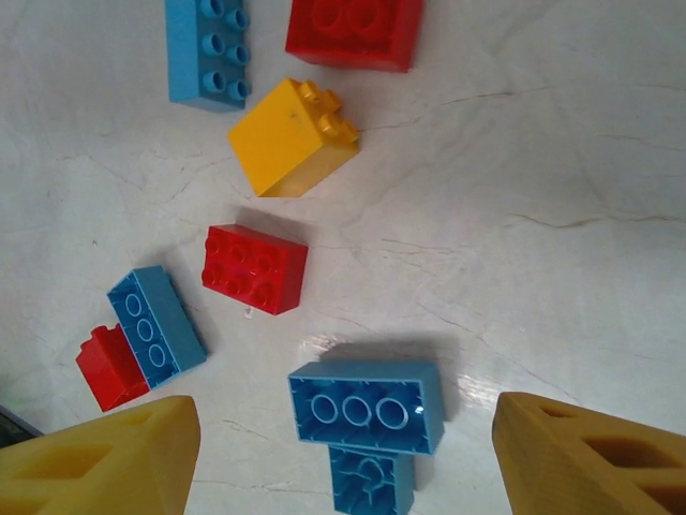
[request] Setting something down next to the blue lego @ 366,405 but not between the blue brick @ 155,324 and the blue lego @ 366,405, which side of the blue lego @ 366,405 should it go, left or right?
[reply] Right
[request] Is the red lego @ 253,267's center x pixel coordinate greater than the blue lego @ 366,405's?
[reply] No
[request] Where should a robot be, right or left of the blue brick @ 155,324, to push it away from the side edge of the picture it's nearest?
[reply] Left
